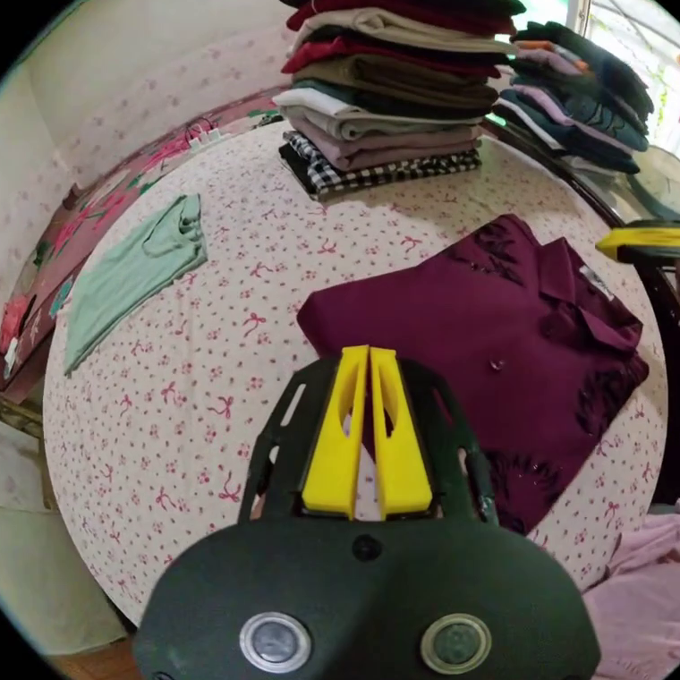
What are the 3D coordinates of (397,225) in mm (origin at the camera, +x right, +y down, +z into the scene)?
(75, -155, 316)

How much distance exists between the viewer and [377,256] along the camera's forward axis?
0.295 meters

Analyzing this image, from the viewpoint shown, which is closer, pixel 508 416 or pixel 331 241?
pixel 508 416

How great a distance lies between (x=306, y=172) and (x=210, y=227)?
181mm

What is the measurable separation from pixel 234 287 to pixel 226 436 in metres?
0.178

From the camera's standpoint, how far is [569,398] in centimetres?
17.1

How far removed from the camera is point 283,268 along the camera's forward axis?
30.5 cm

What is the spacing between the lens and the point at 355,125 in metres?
0.269

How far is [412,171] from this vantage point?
35.5 cm

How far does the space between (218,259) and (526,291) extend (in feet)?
1.308

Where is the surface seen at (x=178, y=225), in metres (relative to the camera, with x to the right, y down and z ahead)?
(-0.285, -0.199, 0.368)

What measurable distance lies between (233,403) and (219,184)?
466 mm

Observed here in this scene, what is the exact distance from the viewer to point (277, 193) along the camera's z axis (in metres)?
0.388

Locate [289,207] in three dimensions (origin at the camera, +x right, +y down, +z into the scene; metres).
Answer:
(-0.083, -0.207, 0.364)

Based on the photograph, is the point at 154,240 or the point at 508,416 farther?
the point at 154,240

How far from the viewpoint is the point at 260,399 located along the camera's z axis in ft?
0.775

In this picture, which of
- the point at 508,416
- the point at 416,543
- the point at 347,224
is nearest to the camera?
the point at 416,543

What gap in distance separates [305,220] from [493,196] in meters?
0.312

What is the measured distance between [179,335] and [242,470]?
0.182m

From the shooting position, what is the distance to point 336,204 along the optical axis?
0.352m

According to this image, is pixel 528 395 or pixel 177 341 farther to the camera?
pixel 177 341

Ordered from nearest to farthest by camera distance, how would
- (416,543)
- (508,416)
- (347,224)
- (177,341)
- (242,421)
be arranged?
1. (416,543)
2. (508,416)
3. (242,421)
4. (177,341)
5. (347,224)

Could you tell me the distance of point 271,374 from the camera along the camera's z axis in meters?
0.246
